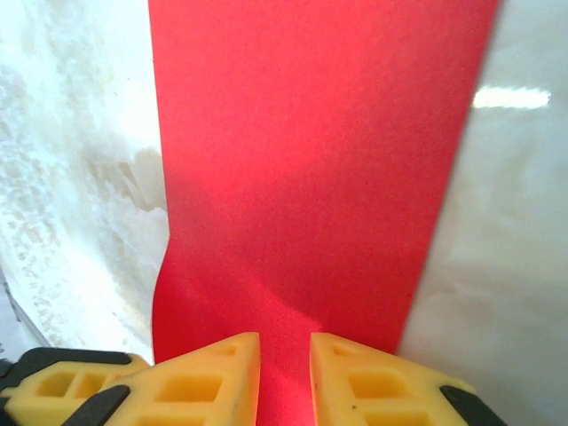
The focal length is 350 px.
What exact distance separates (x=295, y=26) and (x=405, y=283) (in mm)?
60

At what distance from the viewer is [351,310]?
0.292 feet

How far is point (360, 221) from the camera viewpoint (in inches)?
3.11

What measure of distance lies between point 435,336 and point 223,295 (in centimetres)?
7.5

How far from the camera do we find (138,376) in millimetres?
67

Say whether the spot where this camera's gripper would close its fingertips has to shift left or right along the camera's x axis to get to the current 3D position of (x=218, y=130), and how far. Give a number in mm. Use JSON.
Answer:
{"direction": "left", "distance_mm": 20}

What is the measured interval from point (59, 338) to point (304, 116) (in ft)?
1.394

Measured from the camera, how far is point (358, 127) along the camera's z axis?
7.2 centimetres

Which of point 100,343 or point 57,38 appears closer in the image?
point 57,38

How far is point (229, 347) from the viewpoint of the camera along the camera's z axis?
0.081 m

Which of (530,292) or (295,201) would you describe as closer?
(530,292)

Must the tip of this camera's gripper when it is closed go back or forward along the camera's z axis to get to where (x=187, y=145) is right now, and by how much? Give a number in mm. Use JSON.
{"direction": "forward", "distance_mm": 19}

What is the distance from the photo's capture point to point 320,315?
0.097 m

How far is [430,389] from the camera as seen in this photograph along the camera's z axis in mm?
62

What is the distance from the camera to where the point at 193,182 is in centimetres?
11.7

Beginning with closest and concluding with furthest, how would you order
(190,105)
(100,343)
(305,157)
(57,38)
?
(305,157) → (190,105) → (57,38) → (100,343)

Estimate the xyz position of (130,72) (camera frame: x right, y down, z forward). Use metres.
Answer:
(-0.053, -0.050, 0.120)

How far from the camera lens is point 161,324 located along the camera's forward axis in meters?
0.167

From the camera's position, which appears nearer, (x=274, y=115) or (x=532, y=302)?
(x=532, y=302)

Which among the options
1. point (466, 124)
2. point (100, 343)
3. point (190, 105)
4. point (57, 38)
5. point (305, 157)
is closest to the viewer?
point (466, 124)

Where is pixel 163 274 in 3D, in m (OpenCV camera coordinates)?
(-0.053, 0.025, 0.152)

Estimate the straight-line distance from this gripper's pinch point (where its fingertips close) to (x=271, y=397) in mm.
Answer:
46

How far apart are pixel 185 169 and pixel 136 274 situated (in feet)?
0.275

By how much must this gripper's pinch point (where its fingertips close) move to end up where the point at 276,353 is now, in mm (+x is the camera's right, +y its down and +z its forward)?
(-3, 10, 23)

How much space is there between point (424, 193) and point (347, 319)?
0.133ft

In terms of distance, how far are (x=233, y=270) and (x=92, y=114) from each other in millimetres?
97

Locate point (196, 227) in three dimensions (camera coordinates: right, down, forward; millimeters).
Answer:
(-31, 4, 124)
